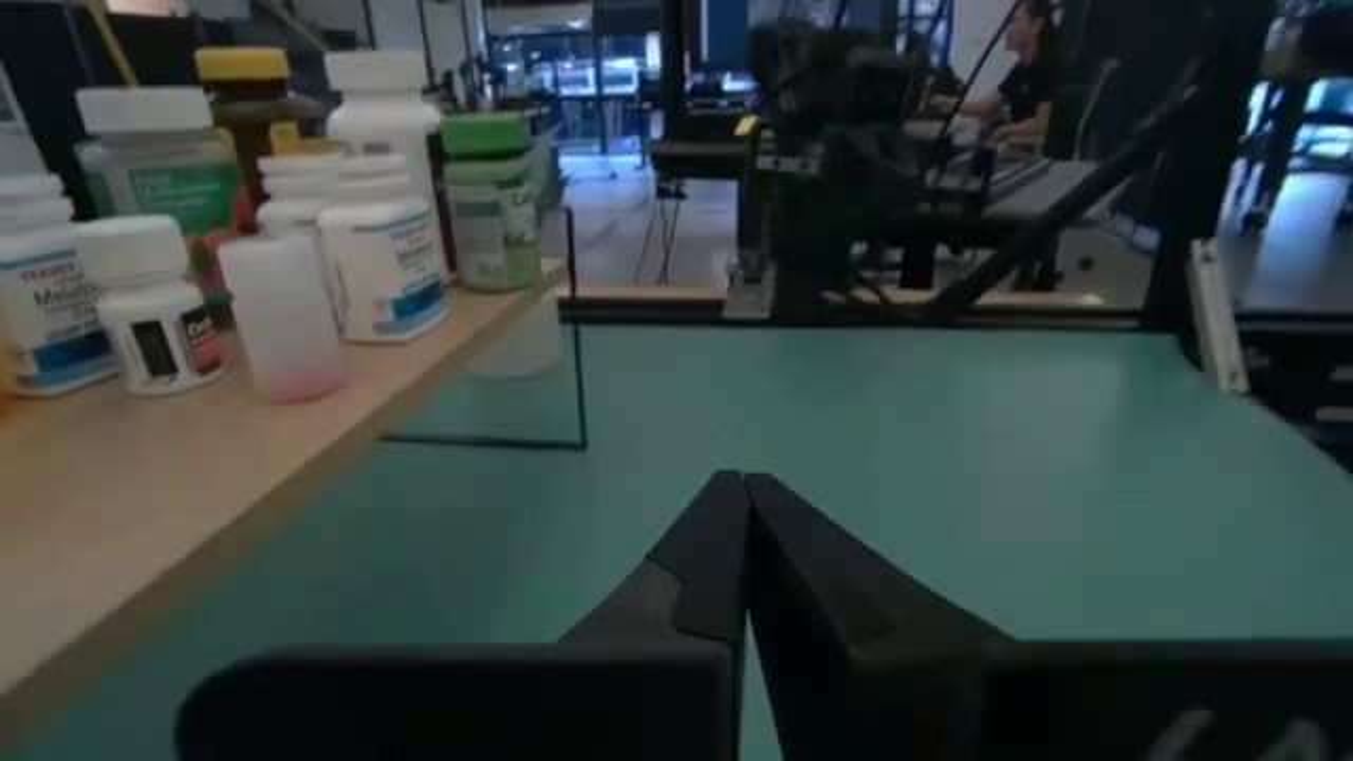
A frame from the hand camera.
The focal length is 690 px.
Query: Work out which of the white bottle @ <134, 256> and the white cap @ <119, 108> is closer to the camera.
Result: The white bottle.
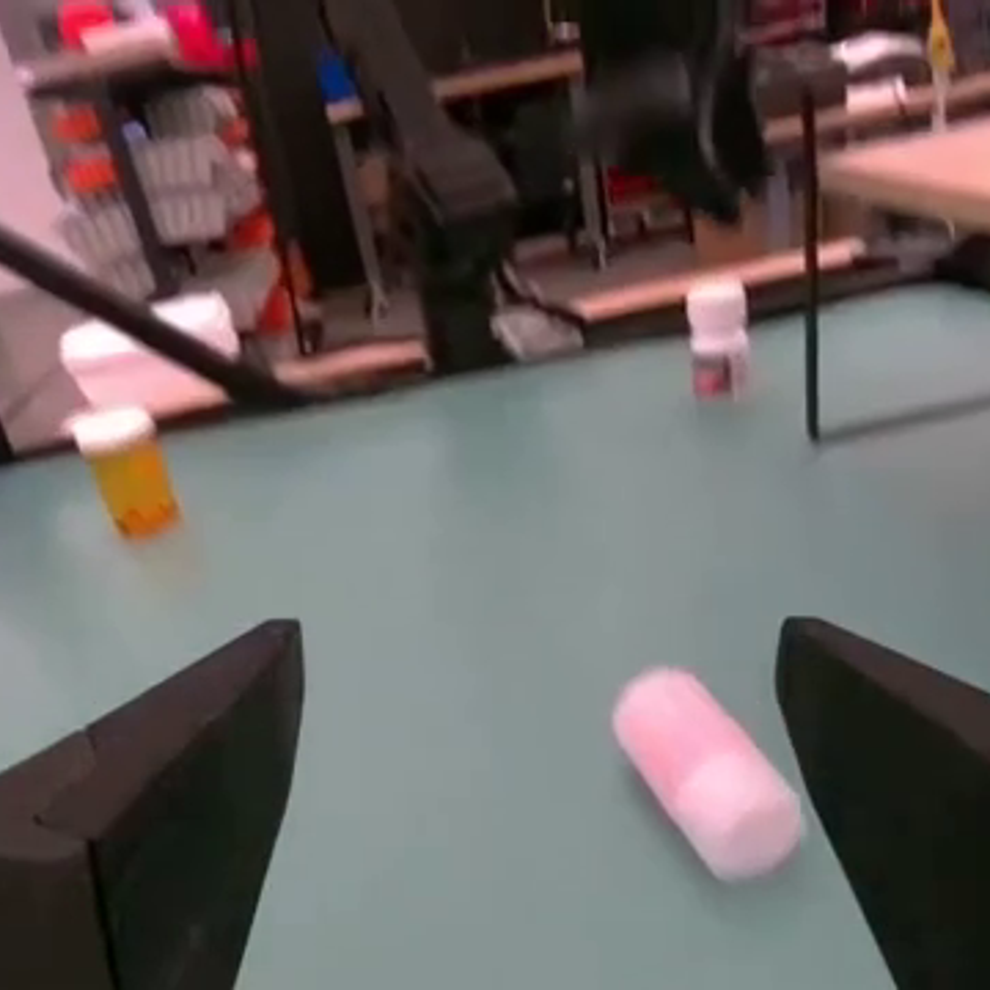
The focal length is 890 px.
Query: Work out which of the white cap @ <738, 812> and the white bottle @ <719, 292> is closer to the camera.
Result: The white cap.
